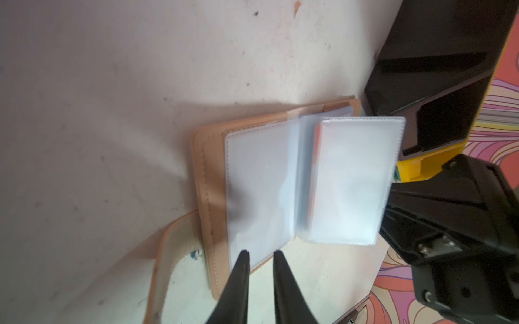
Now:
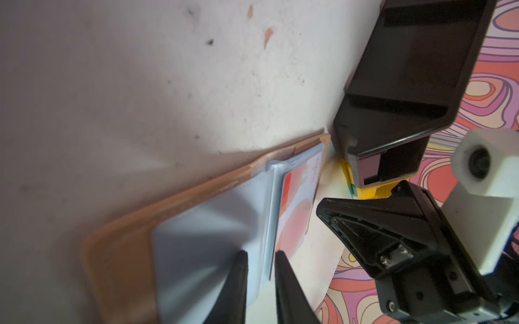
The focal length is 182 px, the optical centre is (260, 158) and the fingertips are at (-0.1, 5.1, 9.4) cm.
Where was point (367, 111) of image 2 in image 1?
[400, 74]
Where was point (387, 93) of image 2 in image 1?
[422, 51]
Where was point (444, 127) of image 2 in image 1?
[485, 73]
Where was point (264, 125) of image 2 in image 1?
[297, 82]
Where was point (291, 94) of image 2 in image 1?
[319, 57]
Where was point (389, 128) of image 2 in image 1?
[425, 85]
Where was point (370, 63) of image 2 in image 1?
[402, 28]
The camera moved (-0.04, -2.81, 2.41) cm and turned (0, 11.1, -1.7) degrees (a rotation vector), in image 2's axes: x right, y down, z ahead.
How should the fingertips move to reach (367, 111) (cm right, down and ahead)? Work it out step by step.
In image 1: (400, 74)
Lens distortion: small, but non-square pixels can throw off triangulation
Estimated depth ~ 15.5 cm
Right of the camera ~ 9.1 cm
Down from the camera ~ -3.8 cm
From the fingertips = (right, down, depth) - fingertips = (9.1, -3.8, 15.5) - (-0.1, 5.1, 9.4) = (9.2, -8.9, 6.1) cm
Between the fingers? no
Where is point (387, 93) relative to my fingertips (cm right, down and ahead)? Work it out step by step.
In image 1: (422, 51)
Lens distortion: small, but non-square pixels can throw off triangulation
Estimated depth ~ 14.4 cm
Right of the camera ~ 10.1 cm
Down from the camera ~ -4.9 cm
From the fingertips = (right, down, depth) - fingertips = (10.1, -4.9, 14.4) - (-0.1, 5.1, 9.4) = (10.2, -10.0, 5.0) cm
Between the fingers? no
